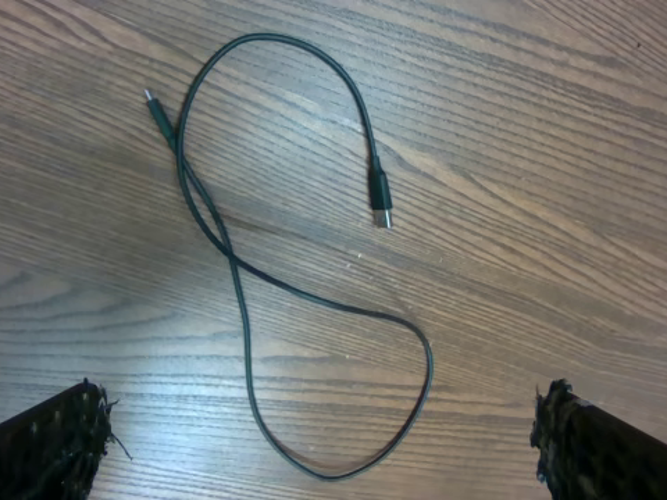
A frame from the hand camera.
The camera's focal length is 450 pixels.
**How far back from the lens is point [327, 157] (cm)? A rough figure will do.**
30 cm

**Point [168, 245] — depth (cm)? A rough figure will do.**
29 cm

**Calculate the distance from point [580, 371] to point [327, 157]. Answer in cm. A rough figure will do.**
30 cm

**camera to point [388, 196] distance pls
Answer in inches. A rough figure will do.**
12 in

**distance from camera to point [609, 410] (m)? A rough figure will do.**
0.43 m

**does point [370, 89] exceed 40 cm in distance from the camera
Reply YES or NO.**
NO

